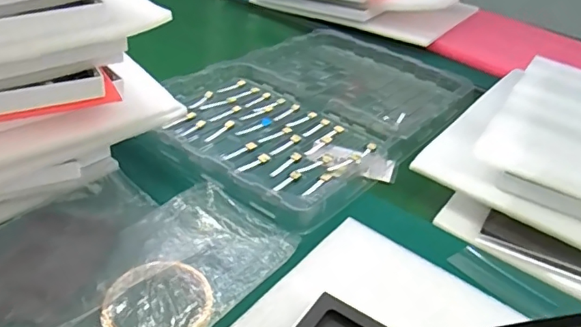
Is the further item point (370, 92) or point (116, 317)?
point (370, 92)

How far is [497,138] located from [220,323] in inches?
14.12

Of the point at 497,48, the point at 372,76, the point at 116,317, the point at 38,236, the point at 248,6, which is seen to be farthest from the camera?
the point at 248,6

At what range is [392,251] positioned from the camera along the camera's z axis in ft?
1.64

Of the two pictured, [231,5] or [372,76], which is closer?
[372,76]

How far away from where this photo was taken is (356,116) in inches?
28.79

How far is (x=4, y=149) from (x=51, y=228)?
99 mm

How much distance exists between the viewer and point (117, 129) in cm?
48.4

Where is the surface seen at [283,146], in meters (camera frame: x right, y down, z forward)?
(-0.008, -0.021, 0.648)

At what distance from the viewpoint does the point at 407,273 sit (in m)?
0.48

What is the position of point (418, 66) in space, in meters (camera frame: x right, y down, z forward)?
(0.215, -0.163, 0.876)

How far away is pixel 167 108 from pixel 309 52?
459 millimetres

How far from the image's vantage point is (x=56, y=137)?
0.45 metres

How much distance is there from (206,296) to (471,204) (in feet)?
1.01

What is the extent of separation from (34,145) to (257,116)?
0.32m

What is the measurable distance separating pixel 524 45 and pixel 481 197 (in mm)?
595

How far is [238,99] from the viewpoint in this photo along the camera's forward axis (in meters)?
0.74

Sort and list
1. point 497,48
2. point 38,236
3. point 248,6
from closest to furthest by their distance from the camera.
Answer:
point 38,236 < point 497,48 < point 248,6

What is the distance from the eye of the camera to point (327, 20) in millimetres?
1003

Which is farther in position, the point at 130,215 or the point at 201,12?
the point at 201,12

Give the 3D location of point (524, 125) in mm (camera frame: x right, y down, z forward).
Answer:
(268, -44, 600)

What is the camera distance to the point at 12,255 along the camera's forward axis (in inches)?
18.20

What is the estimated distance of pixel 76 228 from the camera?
500 millimetres
